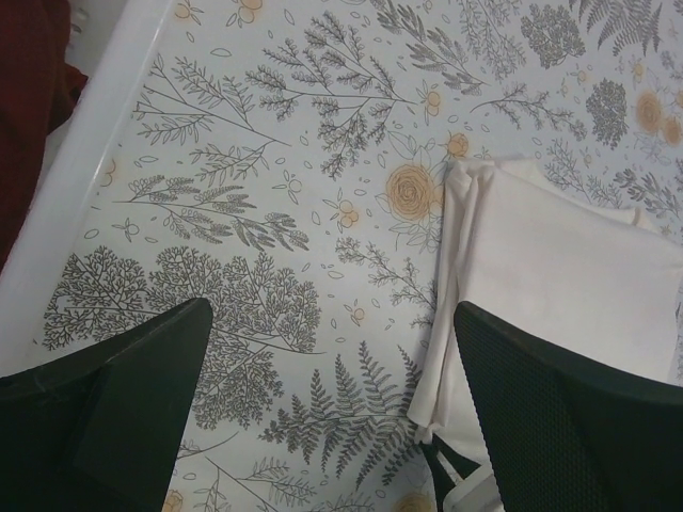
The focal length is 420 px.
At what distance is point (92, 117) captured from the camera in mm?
126

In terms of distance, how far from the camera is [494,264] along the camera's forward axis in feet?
0.966

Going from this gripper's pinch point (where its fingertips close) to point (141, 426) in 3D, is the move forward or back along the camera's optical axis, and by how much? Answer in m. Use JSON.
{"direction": "back", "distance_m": 0.050}

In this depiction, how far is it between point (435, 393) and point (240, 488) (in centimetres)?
13.9

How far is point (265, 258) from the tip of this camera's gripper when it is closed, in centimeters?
11.5

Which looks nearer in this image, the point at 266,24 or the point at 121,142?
the point at 121,142

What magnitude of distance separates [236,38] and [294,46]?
1.41 inches

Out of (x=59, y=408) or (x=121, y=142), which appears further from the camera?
(x=121, y=142)

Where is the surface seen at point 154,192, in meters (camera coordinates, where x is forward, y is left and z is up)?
(0.230, 0.099, 0.037)

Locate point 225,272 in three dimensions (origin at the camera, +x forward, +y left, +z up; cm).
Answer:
(24.6, 6.3, -0.7)

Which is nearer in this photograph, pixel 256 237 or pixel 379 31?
pixel 256 237

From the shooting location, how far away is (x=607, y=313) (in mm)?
345

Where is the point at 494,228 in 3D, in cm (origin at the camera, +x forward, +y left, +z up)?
(29.5, -11.4, 2.2)

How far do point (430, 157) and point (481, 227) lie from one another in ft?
0.204

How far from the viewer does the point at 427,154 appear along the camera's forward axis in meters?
0.300

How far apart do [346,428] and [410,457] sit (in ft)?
0.194

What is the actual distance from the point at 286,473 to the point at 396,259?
15.6 centimetres

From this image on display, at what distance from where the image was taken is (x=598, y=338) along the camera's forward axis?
0.339m

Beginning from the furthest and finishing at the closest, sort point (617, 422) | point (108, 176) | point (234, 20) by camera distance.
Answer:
point (234, 20) > point (108, 176) > point (617, 422)

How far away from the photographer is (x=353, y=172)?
278 mm

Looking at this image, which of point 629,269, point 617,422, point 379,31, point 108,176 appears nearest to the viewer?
point 617,422

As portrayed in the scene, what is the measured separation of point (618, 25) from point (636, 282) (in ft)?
0.773

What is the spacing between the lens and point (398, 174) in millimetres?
291

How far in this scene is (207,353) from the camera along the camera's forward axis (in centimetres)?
24.3

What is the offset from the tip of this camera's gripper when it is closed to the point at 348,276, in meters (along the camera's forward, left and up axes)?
(0.128, -0.011, 0.007)

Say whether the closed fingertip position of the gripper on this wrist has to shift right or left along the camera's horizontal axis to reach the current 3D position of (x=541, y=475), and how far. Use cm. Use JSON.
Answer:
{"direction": "right", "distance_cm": 4.5}

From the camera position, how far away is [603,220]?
34.6cm
